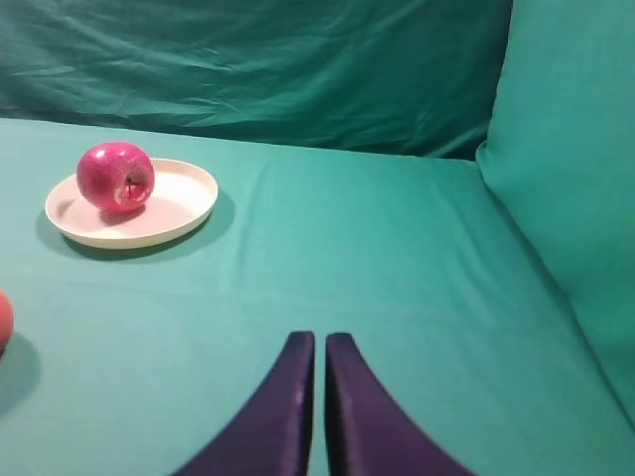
does the plate at x=184, y=197 sit closer to the lens than the apple at x=116, y=178 does
Return a boolean.
false
What's the camera's distance to the spot at x=531, y=265? Roughly is fine.
Approximately 53 centimetres.
What's the range from the camera to the spot at x=276, y=189? Roughly is fine.
Around 64 centimetres.
Give me the depth of the spot at x=295, y=429. Roughly is fine.
About 8 centimetres.
whether the spot at x=248, y=432 is farther from the viewer than the spot at x=557, y=166
Return a boolean.
false
please estimate depth for the spot at x=551, y=119
Roughly is fine.
Estimated at 52 centimetres.
